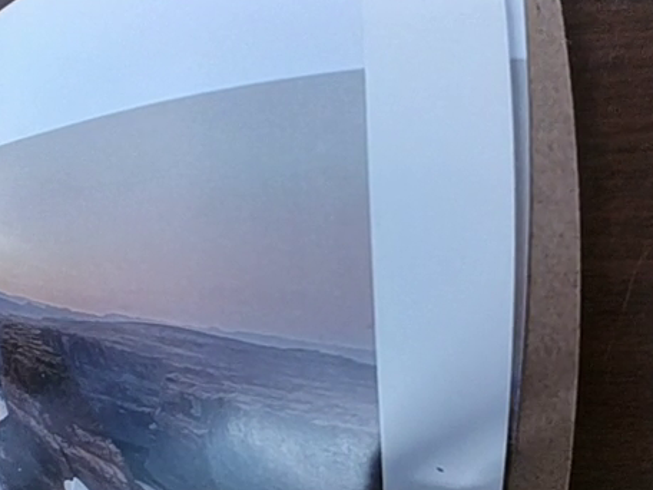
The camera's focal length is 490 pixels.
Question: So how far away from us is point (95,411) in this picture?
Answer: 5.3 in

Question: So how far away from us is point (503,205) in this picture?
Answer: 3.0 in

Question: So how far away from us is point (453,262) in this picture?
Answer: 3.2 in

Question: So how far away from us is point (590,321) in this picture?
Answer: 3.0 in

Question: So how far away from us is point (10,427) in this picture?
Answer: 6.6 in

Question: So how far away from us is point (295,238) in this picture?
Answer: 3.7 in

